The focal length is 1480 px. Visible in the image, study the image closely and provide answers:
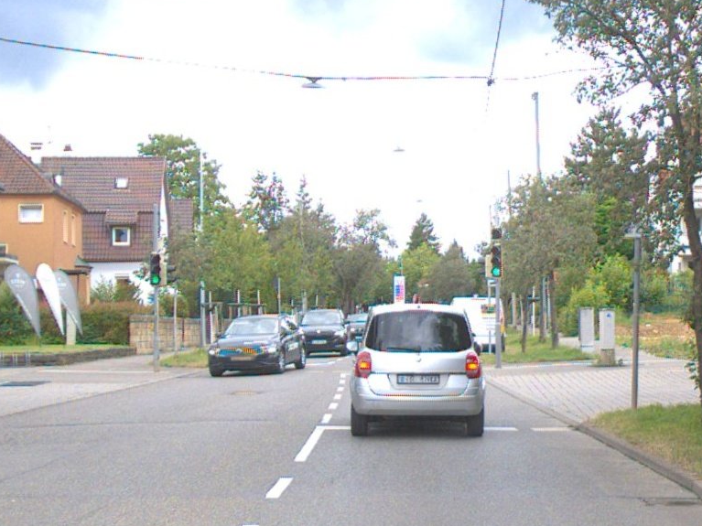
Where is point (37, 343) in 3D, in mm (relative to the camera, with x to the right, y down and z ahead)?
(-10581, 2614, 51263)

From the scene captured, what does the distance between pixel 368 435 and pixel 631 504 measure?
6.49 meters

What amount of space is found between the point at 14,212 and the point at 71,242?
5259 millimetres

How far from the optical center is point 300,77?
3091 cm

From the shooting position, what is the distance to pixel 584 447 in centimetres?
1640

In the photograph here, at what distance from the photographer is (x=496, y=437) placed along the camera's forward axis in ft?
58.3

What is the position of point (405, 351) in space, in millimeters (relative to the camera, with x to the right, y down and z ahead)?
(653, 994, 17371)

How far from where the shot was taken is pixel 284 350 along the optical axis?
3803cm

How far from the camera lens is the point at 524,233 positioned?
50.3m

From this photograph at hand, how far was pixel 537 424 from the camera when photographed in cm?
1982

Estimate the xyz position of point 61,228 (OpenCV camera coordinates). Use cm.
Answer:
(-1401, -161, 7381)

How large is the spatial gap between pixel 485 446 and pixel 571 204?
3318 centimetres

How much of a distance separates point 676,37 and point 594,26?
129 centimetres

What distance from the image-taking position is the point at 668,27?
51.1 ft

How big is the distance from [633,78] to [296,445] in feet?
18.5

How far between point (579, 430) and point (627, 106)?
4673 millimetres

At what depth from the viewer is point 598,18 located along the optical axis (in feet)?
53.5

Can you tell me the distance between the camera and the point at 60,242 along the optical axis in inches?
2893
